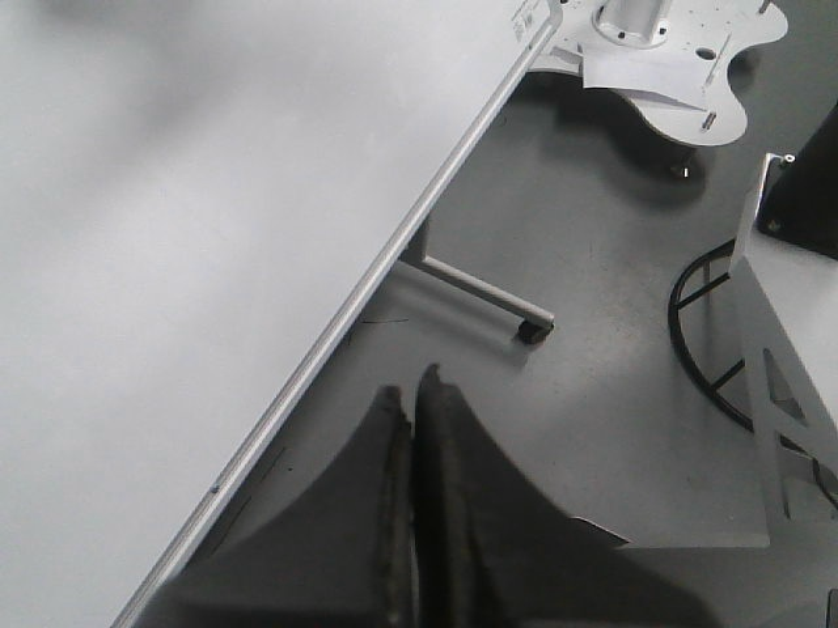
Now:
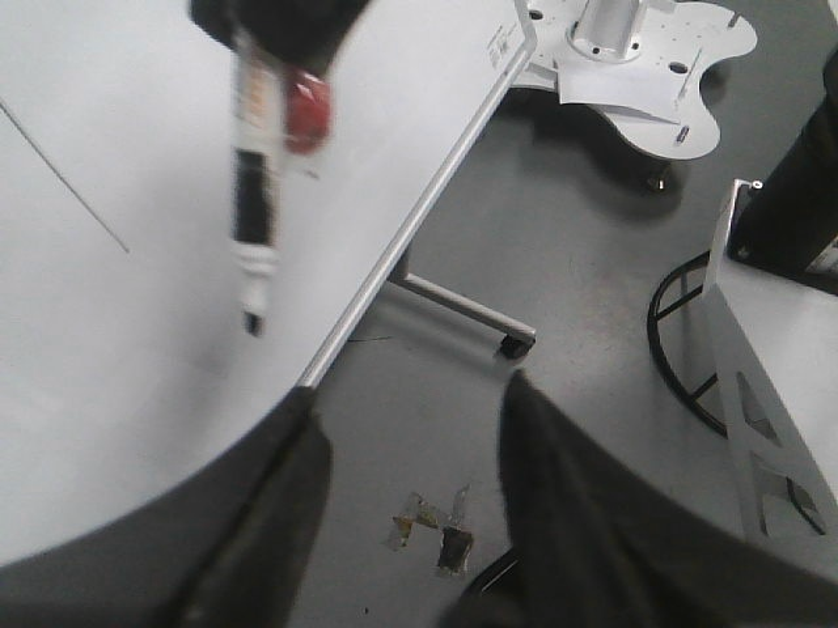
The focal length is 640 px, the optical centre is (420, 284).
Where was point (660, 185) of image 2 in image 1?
[685, 172]
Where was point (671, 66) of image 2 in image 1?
[698, 51]
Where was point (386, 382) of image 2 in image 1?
[402, 365]
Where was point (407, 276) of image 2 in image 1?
[425, 259]
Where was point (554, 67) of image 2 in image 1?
[578, 51]
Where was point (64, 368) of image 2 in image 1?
[79, 320]
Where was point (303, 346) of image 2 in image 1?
[319, 312]
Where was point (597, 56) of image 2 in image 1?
[623, 41]
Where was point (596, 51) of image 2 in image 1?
[622, 36]
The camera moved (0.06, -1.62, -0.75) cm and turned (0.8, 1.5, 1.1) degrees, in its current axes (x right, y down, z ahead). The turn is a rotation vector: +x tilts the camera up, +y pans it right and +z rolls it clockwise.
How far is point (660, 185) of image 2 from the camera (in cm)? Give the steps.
Same point in image 1: (685, 172)
Lens distortion: small
With the camera's turn undone = (685, 172) rotated by (-0.8, -1.5, -1.1) degrees = (663, 177)
Shift in y = 177 - 185 = -8 px, too small to triangulate
Depth ≈ 153.0 cm
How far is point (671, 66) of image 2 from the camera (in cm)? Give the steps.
Same point in image 1: (698, 51)
Lens distortion: small
With the camera's turn undone = (698, 51) rotated by (-0.8, -1.5, -1.1) degrees = (673, 58)
Shift in y = 58 - 66 = -8 px, too small to triangulate
Depth ≈ 170.0 cm
